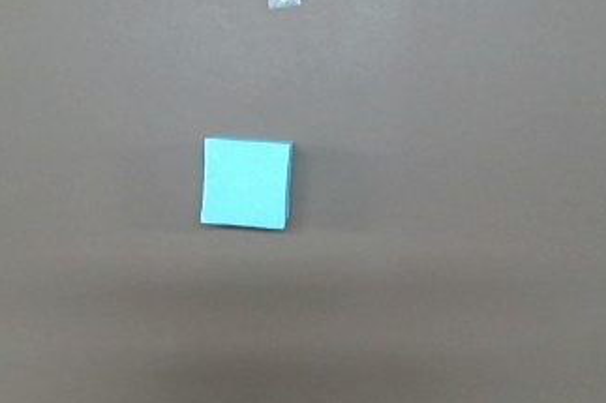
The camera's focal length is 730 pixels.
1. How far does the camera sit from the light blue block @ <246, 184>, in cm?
roughly 51.2 centimetres
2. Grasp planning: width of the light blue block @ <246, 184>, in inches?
roughly 2.4 inches
